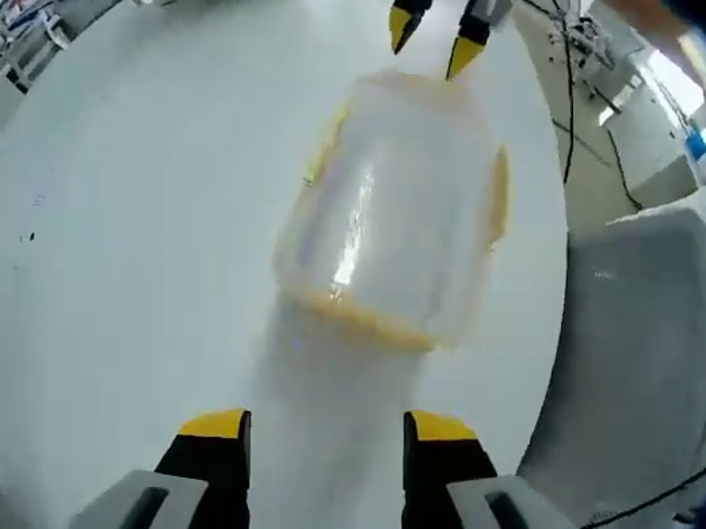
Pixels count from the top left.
distance from camera to the white table seen at x=105, y=243:
19.8 cm.
pixel x=262, y=187 or pixel x=179, y=68 nearer camera:
Pixel x=262, y=187.
pixel x=454, y=369 camera distance:
20.1 cm.
estimated depth of pixel x=289, y=440:
17.6 cm.
pixel x=186, y=190 observed depth:
21.8 cm.
pixel x=371, y=284 depth (from camera):
21.2 cm.
pixel x=389, y=330 range from camera:
20.4 cm.
